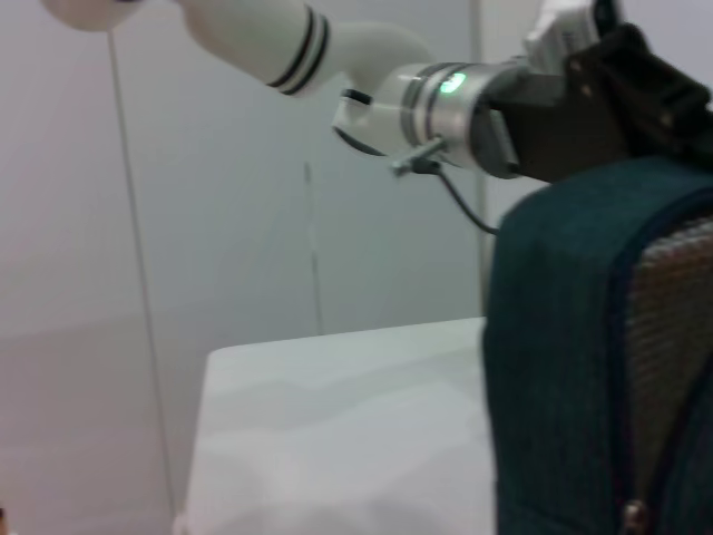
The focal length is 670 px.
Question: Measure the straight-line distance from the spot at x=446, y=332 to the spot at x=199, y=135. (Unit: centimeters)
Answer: It's about 83.5 cm.

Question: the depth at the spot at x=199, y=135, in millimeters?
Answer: Its depth is about 1387 mm.

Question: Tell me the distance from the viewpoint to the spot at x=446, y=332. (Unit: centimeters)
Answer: The spot at x=446, y=332 sits about 75.9 cm away.

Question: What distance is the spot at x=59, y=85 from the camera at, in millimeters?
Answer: Roughly 1342 mm from the viewpoint.

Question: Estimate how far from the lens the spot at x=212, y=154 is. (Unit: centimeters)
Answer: It's 139.6 cm away.

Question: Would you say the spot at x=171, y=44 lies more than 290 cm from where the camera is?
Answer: No.

